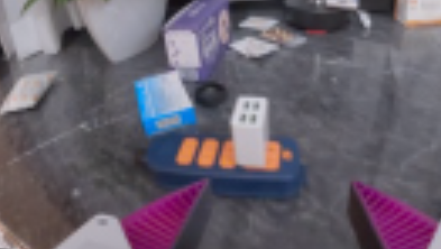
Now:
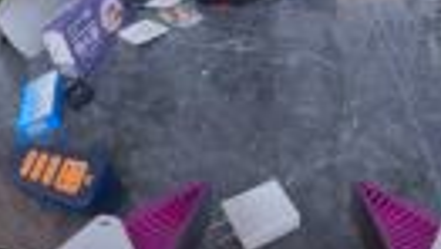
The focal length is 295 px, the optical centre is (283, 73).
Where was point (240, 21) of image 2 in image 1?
[340, 44]
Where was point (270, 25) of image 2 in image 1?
[366, 48]
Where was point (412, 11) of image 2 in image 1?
out of view
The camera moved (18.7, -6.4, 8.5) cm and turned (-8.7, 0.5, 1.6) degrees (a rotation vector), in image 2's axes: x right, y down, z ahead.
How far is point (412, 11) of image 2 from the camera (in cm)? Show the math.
Same point in image 1: out of view, so can't triangulate
Depth by eye ≈ 53.6 cm
